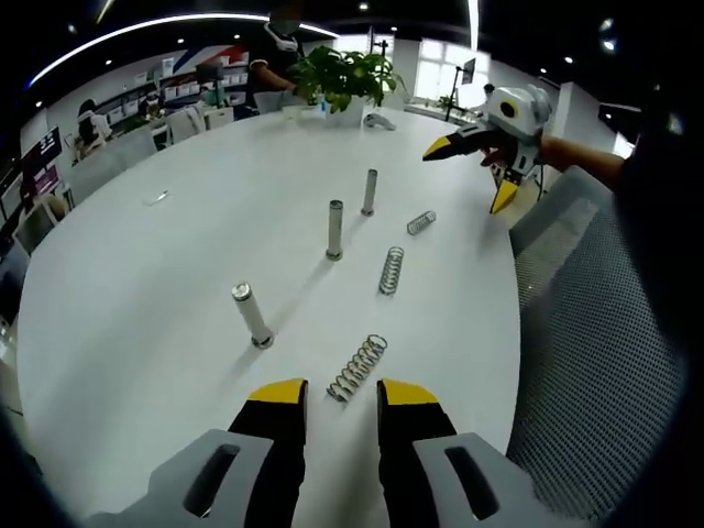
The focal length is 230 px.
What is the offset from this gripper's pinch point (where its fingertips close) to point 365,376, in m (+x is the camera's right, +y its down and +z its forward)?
(0.008, 0.010, 0.029)

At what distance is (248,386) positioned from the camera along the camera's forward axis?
0.132 metres

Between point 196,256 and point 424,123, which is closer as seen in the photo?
point 196,256

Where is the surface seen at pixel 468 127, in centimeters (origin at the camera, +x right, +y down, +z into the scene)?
(17.4, -21.4, 25.7)

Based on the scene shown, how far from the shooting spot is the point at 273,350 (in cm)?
15.3

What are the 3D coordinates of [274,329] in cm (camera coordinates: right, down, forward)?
(-5.5, 4.1, 16.5)

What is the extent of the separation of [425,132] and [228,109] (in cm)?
267.2

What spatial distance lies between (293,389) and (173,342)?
0.131 metres

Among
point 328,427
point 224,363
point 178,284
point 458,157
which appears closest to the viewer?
point 328,427

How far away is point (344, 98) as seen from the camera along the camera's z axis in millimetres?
599

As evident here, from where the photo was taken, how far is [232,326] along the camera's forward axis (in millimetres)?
163

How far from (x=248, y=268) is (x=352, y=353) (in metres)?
0.124

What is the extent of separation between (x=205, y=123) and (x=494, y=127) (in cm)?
293.7

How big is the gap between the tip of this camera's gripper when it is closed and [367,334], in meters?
0.056

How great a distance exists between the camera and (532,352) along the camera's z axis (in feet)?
0.563

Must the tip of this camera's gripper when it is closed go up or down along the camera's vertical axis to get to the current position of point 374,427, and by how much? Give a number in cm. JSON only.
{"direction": "down", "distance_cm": 3.6}

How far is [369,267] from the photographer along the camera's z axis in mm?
218

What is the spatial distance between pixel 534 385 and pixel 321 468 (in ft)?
0.621

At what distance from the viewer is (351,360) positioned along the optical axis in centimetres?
15.2

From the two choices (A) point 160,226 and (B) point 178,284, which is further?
(A) point 160,226

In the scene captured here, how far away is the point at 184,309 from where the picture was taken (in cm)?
16.6

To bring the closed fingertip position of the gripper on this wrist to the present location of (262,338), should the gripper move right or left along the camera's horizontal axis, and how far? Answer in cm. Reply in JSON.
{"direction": "left", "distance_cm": 6.2}

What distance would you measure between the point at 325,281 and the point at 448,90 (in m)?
5.029

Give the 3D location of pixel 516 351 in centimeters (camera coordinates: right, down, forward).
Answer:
(14.9, 6.9, 16.0)

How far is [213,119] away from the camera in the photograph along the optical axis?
1.983 metres

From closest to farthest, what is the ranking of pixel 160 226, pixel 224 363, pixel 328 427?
1. pixel 328 427
2. pixel 224 363
3. pixel 160 226

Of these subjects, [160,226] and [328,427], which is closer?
[328,427]
